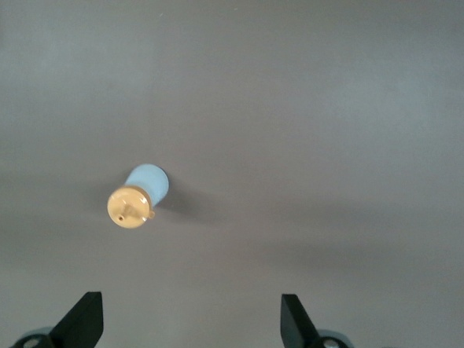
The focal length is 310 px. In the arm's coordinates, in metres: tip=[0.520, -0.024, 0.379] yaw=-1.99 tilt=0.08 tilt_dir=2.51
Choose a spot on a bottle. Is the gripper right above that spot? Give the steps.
Bottle: at (139, 196)
Spot straight below the gripper: (209, 181)
Error right in the picture ≈ -0.086 m
Error up in the picture ≈ 0.008 m (measured parallel to the ground, though from here the point appears below the landing spot)
Picture right, in the arm's axes = (cos(yaw), sin(yaw)) = (cos(-1.99), sin(-1.99)) = (-0.407, -0.913)
Picture up, in the arm's axes = (-sin(yaw), cos(yaw)) = (0.913, -0.407)
Move = error right × picture right + error up × picture up = -0.086 × (-0.407, -0.913) + 0.008 × (0.913, -0.407) = (0.042, 0.075) m
Goal = tip + move = (0.520, -0.024) + (0.042, 0.075) = (0.562, 0.051) m
Length of the move = √(0.042² + 0.075²) = 0.086 m
Lined up (within 0.02 m)? 0.086 ≥ 0.02, so no
